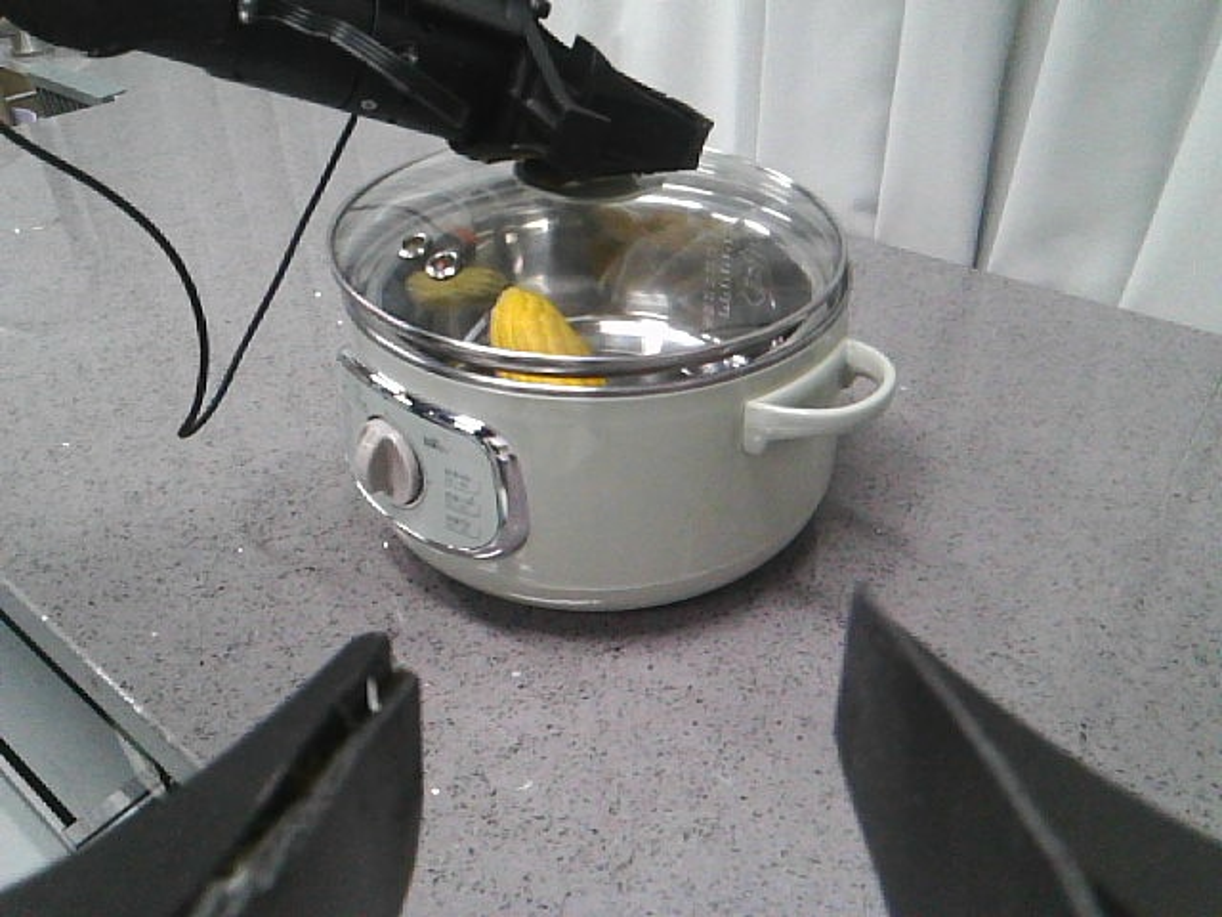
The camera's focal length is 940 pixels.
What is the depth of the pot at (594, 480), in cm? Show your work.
Real span ≈ 23.4 cm
Opposite edges: (343, 383), (895, 379)
Span in the image = sqrt((895 - 343)^2 + (383 - 379)^2) = 552 px
Distance = focal length * real span / span in the image = 940 * 23.4 / 552 = 39.8 cm
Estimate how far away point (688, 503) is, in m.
0.385
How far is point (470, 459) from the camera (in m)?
0.371
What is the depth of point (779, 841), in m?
0.350
